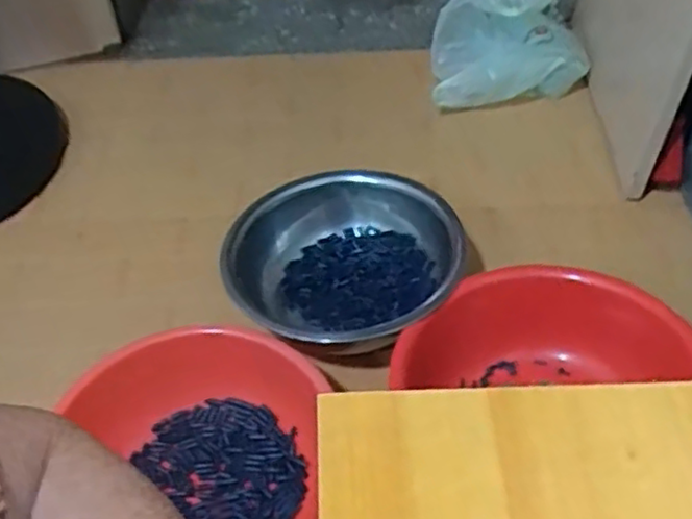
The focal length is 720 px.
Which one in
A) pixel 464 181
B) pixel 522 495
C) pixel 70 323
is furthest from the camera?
pixel 464 181

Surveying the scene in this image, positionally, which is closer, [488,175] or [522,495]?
[522,495]

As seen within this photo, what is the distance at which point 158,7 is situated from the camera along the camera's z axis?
1467 mm

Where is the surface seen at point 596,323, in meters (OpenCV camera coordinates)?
(0.305, 0.078, 0.877)

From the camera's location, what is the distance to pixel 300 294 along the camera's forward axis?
106.9 centimetres

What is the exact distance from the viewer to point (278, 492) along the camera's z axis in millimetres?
867

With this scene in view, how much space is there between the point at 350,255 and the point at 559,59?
1.735ft

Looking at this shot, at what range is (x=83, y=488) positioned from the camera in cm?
31.0

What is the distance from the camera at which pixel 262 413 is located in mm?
929

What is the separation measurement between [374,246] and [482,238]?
0.735ft

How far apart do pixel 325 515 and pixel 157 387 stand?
615 millimetres

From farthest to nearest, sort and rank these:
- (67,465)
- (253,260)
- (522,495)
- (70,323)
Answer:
1. (70,323)
2. (253,260)
3. (522,495)
4. (67,465)

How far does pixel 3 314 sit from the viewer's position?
3.586 ft

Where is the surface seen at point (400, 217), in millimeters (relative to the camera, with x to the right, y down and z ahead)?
(82, -63, 1075)

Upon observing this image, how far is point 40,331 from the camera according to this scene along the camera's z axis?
3.590 feet

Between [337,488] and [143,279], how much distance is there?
808mm

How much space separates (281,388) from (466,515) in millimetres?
575

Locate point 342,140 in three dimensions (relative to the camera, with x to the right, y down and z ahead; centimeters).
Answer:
(-0.7, -22.1, 132.9)

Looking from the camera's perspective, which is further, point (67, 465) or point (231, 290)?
point (231, 290)

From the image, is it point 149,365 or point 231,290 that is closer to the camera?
point 149,365

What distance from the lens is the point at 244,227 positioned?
104.2 centimetres

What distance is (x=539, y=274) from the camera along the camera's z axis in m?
0.90

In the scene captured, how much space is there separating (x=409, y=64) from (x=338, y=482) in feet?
3.70
